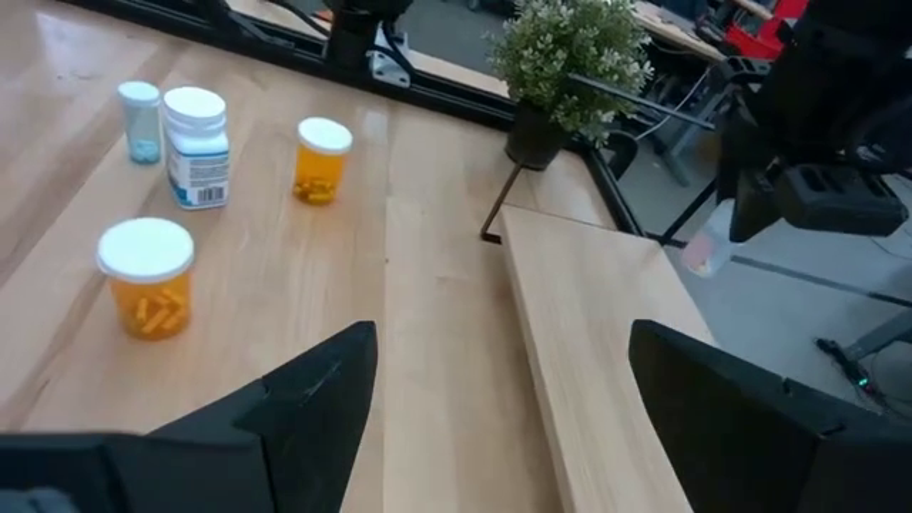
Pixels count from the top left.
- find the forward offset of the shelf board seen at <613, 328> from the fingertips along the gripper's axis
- 23.9 cm
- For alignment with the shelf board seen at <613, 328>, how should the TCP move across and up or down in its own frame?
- Right 11.7 cm, then down 13.2 cm
